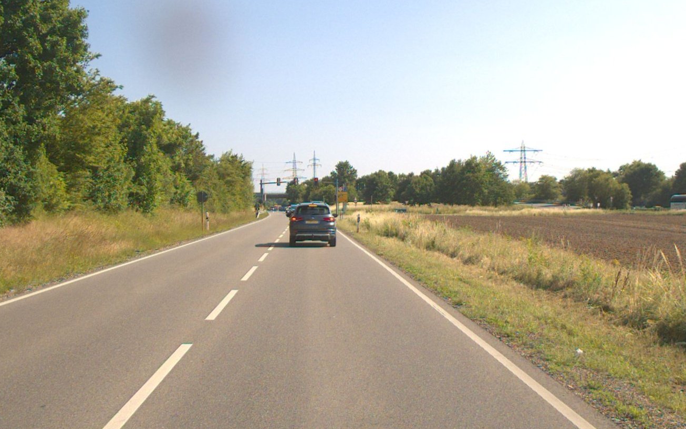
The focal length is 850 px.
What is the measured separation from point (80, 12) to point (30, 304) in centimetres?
1510

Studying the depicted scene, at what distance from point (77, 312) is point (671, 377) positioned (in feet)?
25.7

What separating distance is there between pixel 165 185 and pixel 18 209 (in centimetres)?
2967

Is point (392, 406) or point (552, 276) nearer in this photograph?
point (392, 406)

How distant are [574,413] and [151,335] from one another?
530cm

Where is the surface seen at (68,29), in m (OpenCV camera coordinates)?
(-8.18, -5.24, 25.17)

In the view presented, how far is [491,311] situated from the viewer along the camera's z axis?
40.4 ft

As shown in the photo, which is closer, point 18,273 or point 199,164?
point 18,273

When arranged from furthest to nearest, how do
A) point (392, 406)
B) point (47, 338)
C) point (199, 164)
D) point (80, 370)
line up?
point (199, 164) → point (47, 338) → point (80, 370) → point (392, 406)

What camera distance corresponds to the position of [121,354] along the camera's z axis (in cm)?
864

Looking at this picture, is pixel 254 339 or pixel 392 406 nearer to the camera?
pixel 392 406

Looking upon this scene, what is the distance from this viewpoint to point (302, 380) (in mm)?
7461

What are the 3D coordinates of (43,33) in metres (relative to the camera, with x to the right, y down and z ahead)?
(-8.51, -4.90, 23.97)

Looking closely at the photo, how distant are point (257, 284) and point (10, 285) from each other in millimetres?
4554

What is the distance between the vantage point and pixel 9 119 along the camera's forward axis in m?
23.2

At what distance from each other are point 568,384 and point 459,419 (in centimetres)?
171

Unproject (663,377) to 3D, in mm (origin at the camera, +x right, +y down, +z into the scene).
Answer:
(3062, 1480, 8136)

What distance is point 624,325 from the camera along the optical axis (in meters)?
11.3

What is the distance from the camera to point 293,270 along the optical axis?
19798 millimetres

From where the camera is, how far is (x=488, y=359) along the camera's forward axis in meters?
8.58

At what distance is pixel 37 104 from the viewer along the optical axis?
25.3 metres

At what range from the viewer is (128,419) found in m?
6.05

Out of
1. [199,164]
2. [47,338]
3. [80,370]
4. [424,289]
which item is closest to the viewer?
[80,370]
